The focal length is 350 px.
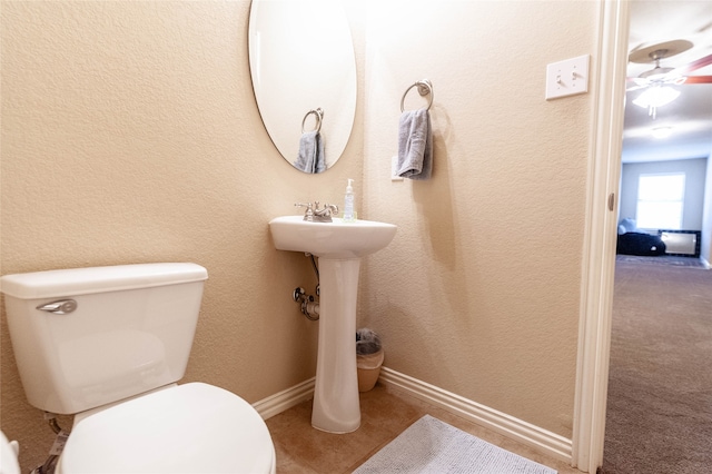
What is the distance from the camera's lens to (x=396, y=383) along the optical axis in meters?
1.64

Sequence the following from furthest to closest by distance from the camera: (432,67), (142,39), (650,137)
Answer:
(650,137) > (432,67) > (142,39)

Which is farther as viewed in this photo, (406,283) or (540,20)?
(406,283)

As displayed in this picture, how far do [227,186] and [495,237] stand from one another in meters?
0.99

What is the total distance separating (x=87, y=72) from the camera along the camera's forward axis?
907 millimetres

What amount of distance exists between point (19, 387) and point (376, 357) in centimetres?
120

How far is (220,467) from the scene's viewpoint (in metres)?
0.58

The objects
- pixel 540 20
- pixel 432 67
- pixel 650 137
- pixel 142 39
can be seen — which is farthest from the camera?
pixel 650 137

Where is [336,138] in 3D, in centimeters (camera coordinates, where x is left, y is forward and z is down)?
(9, 158, -44)

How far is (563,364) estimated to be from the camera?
3.88 feet

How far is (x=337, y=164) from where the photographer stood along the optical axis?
1.60 m

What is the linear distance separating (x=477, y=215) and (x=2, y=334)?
1.45 m

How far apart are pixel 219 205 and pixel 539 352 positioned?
4.02 feet

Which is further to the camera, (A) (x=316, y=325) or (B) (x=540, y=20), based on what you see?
(A) (x=316, y=325)

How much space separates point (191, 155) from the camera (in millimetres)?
1120

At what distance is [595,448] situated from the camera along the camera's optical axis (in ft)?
3.66

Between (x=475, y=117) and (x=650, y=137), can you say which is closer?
(x=475, y=117)

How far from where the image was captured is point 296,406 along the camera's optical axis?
148 cm

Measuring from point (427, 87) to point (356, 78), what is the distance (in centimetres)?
38

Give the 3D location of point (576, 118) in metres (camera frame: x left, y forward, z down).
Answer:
(-0.71, 1.12, -0.38)

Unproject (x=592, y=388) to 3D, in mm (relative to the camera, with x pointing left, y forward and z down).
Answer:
(-752, 1113, 483)

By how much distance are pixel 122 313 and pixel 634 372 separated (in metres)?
2.27

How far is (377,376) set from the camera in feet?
5.42
